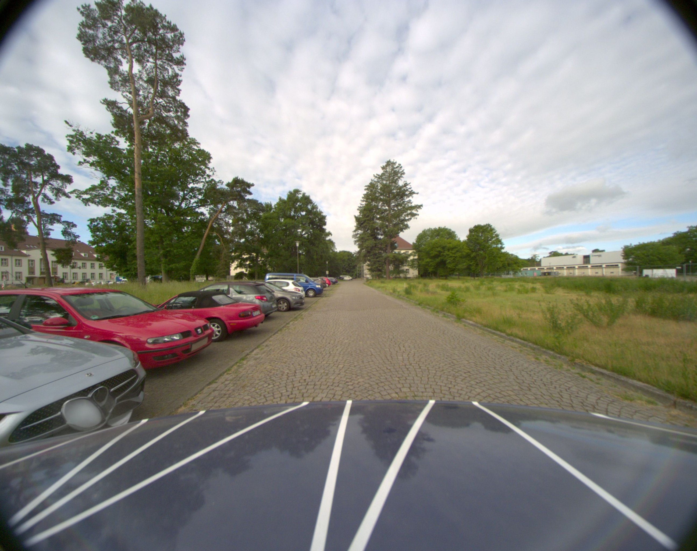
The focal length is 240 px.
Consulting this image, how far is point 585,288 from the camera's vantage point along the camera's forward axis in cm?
1752

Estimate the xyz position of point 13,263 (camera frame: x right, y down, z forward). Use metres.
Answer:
(-96.15, -4.17, 69.91)

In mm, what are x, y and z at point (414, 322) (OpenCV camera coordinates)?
(2375, 1601, 8964)

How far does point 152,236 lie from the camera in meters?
40.7

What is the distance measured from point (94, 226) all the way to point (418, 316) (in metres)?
75.7

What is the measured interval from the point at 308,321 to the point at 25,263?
4485 inches

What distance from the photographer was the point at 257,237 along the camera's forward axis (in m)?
58.5

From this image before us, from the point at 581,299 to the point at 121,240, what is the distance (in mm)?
77779

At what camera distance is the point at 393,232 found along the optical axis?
57160mm

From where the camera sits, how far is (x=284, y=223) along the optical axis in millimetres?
64469

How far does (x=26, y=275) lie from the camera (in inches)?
2865

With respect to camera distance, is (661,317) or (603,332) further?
(661,317)

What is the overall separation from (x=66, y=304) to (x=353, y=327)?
21.0 feet

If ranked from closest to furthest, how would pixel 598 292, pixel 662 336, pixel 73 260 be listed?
pixel 662 336 < pixel 598 292 < pixel 73 260

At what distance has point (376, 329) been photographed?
7.65 m

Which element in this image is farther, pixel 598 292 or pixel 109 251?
pixel 109 251

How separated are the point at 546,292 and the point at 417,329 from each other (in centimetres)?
1497

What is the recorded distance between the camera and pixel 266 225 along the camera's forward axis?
187ft

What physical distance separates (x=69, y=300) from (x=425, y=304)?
12.5 metres

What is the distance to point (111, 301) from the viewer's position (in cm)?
469

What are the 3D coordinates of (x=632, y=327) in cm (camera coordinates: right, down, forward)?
(785, 138, 680)

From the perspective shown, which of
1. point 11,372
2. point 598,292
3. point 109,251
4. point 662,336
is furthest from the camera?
point 109,251

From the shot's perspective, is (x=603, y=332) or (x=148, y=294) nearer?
(x=603, y=332)
